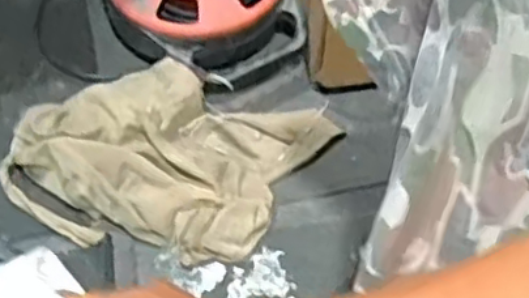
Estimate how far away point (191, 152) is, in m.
0.78
